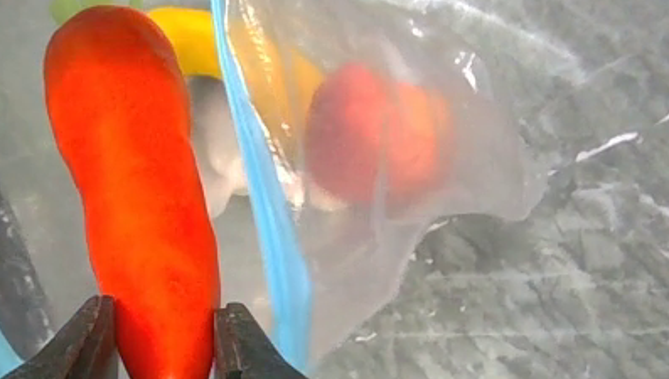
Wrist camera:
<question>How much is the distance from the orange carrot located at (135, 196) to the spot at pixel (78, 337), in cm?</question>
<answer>The segment joining the orange carrot located at (135, 196) and the spot at pixel (78, 337) has a length of 4.4 cm.</answer>
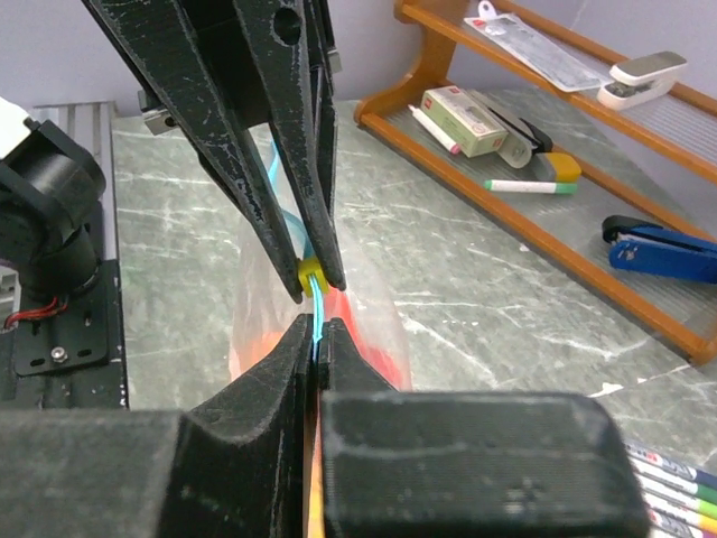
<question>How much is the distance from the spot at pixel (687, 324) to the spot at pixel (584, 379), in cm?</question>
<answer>The segment joining the spot at pixel (687, 324) and the spot at pixel (584, 379) has a length of 14.0 cm.</answer>
